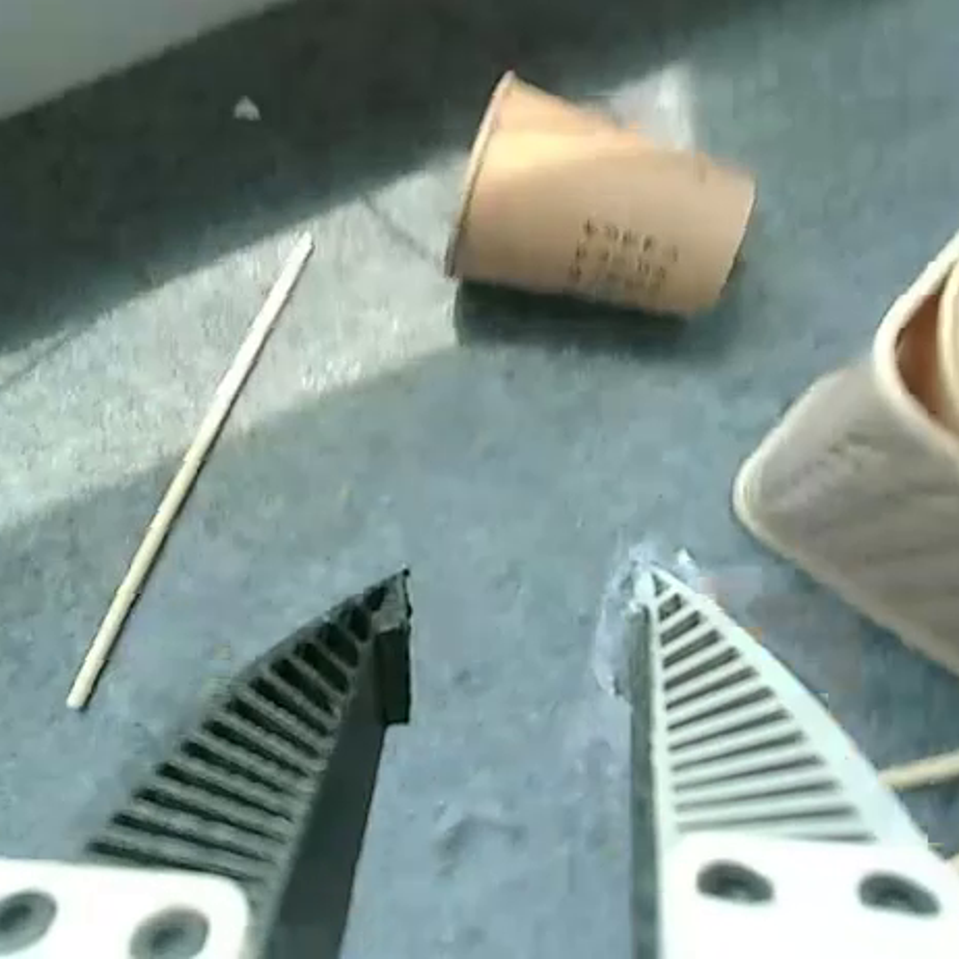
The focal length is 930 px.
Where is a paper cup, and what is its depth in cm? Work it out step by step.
Location: (580, 210)
Edge pixels: (468, 170), (734, 258)
Span in pixels = sqrt((734 - 468)^2 + (258 - 170)^2) = 280 px
True span: about 8.7 cm
Depth = focal length * true span / span in pixels = 930 * 8.7 / 280 = 28.9 cm
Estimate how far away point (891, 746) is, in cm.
29.3
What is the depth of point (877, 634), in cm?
30.3
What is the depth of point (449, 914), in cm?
29.7
